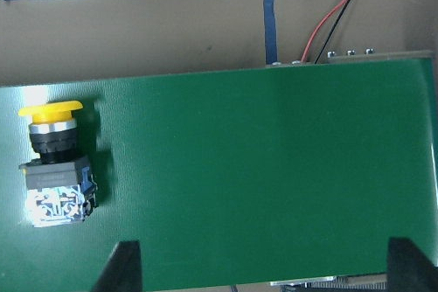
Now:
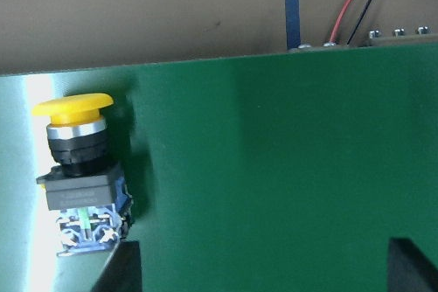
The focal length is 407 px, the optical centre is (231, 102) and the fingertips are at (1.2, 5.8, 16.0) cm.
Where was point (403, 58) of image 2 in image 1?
[353, 72]
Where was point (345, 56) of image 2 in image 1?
[306, 71]
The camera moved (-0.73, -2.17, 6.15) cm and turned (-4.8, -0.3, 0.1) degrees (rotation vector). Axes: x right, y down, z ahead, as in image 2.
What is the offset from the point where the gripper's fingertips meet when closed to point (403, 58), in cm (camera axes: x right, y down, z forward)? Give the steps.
Match in image 1: (353, 72)
Lens distortion: small
Corrected for the turn = (353, 72) rotated by (4.8, 0.3, -0.1) degrees = (356, 37)
Shift in x = 356 - 403 = -47 px
Pixels from centre = 356 - 231 = 125 px
Depth = (focal length · move right - pixels from centre · move ahead) / shift = (407 · (-0.73) - 125 · 6.15) / (-47) = (-297.11 - 768.75) / (-47) = -1065.86 / (-47) = 22.7 cm
Right of the camera = (x - centre x) · depth / focal length = (403 - 231) · 22.7 / 407 = 9.6 cm
Down from the camera = (y - centre y) · depth / focal length = (58 - 102) · 22.7 / 407 = -2.5 cm
Offset = (right, down, depth) - fingertips = (9.6, -2.5, 22.7) - (1.2, 5.8, 16.0) = (8.4, -8.3, 6.7) cm
Between the fingers? no
